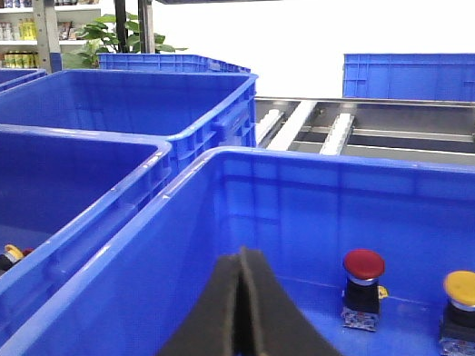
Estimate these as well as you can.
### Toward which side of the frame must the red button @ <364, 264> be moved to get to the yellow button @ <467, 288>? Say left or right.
right

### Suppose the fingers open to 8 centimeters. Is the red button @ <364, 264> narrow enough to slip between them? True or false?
true

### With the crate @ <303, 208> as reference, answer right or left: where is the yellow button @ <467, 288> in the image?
right

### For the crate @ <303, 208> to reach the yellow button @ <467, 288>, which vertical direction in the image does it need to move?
down

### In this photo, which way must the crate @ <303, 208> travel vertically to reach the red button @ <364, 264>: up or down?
down

